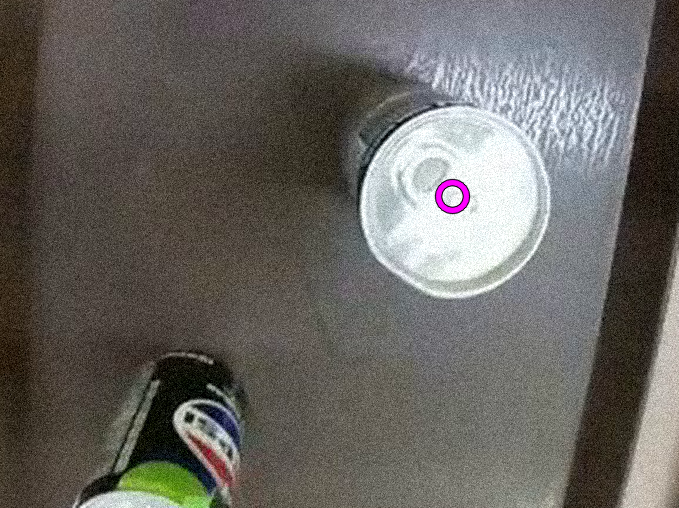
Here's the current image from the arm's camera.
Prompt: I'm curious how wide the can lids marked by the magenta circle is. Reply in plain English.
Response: I'd put it at 0.052m.

